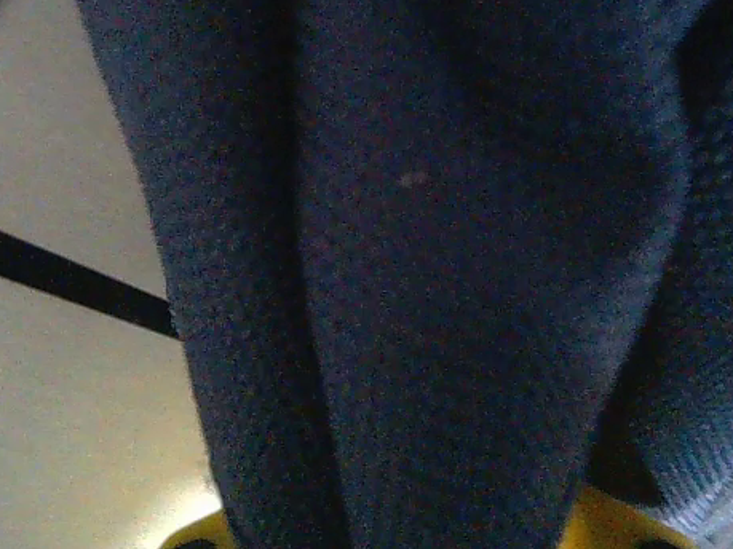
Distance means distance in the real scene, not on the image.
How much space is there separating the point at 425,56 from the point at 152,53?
2.2 cm

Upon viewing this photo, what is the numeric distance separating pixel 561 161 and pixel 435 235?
0.036ft

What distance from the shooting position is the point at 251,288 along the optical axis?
55 mm

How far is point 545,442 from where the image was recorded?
0.05 meters

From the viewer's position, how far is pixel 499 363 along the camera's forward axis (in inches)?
1.96

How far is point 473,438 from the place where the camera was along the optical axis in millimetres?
51

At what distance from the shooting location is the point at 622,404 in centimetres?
6.7

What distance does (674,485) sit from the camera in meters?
0.07

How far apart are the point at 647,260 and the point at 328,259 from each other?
2.6 cm

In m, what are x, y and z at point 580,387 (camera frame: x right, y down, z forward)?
(0.018, 0.009, 0.052)

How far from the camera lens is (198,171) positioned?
53 millimetres

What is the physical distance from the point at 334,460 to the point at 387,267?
2.0 cm

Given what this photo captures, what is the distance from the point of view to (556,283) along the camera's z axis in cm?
4.9

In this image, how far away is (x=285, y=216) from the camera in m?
0.05

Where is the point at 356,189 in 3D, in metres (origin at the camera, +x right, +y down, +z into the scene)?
(-0.001, -0.007, 0.049)

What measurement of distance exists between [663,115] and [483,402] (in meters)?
0.03

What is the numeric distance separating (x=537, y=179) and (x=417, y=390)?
0.062 ft

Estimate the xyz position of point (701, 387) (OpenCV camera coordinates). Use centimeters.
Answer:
(3.4, 1.1, 6.2)
